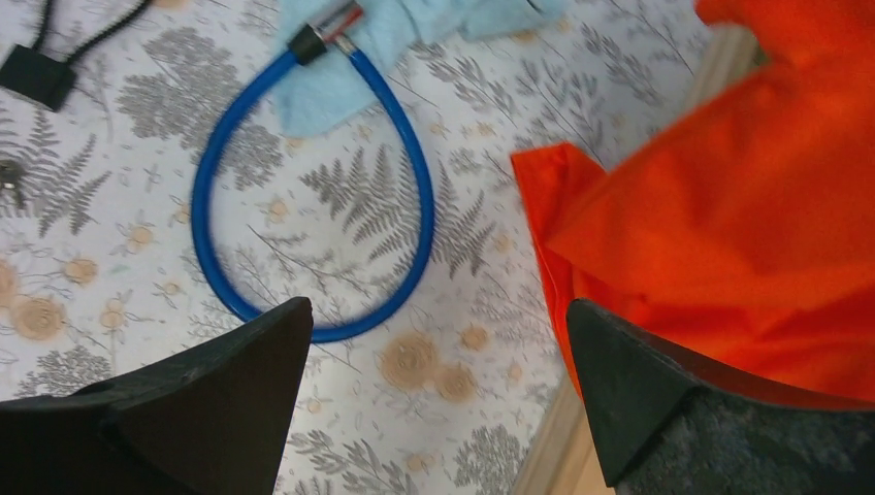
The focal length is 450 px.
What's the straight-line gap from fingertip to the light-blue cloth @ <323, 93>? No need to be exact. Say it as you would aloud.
two hundred forty-three millimetres
